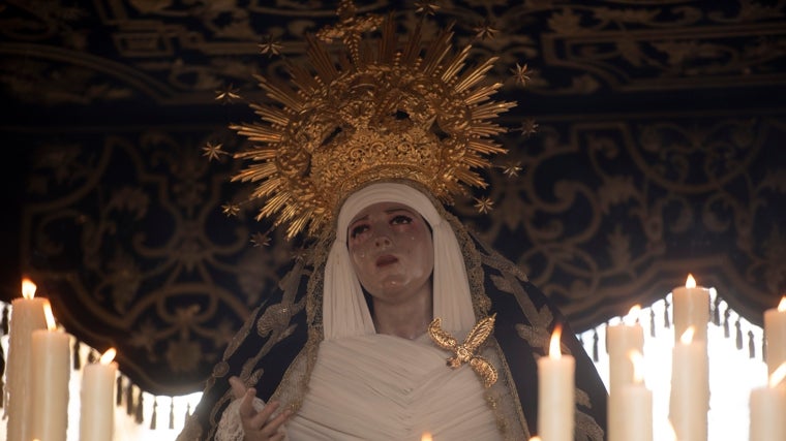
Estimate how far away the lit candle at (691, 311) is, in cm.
412.3
